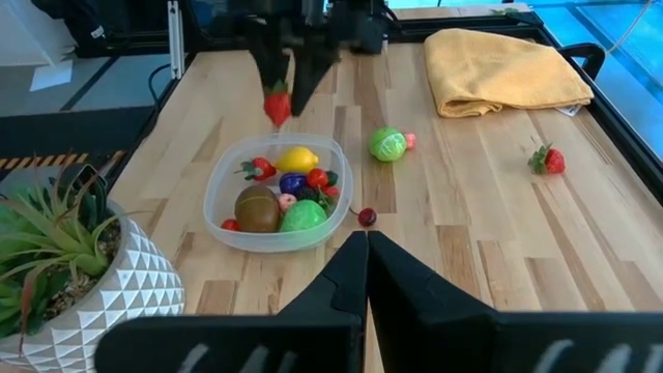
how wide the green ball is? Answer: Roughly 1.9 inches.
closer to camera: the folded yellow cloth or the green ball? Answer: The green ball.
what is distance between the folded yellow cloth at (505, 66) and the green ball at (387, 143) Answer: Roughly 10.6 inches.
